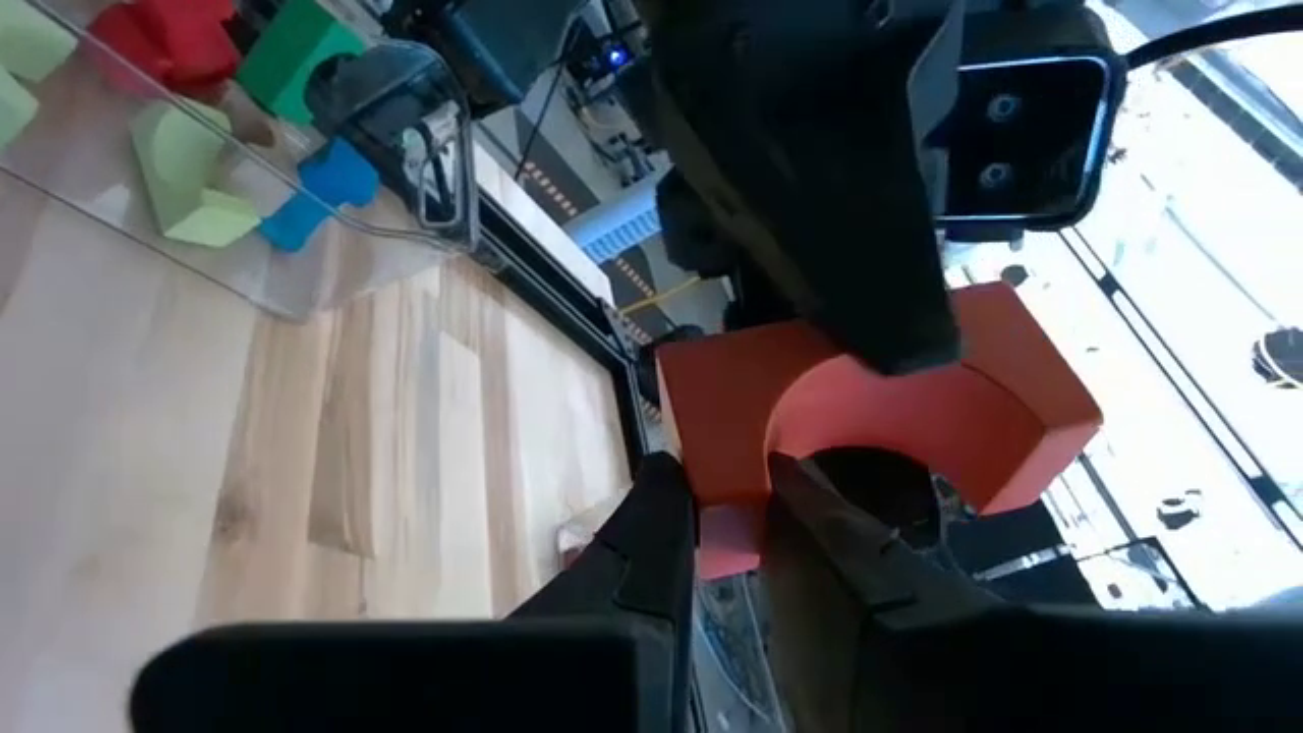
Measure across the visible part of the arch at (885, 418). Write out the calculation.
True span ≈ 6.0 cm
Endpoints: (685, 463), (1077, 376)
Span in pixels = √((1077 - 685)² + (463 - 376)²) = 402 px
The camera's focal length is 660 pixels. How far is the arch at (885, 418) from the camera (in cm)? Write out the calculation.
Depth = focal length × true span / span in pixels = 660 × 6.0 / 402 = 9.9 cm
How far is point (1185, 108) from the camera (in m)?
3.492
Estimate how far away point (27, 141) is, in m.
0.265
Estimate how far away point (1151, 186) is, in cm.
365.0
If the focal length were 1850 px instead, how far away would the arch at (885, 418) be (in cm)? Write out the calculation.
Depth = focal length × true span / span in pixels = 1850 × 6.0 / 402 = 27.6 cm
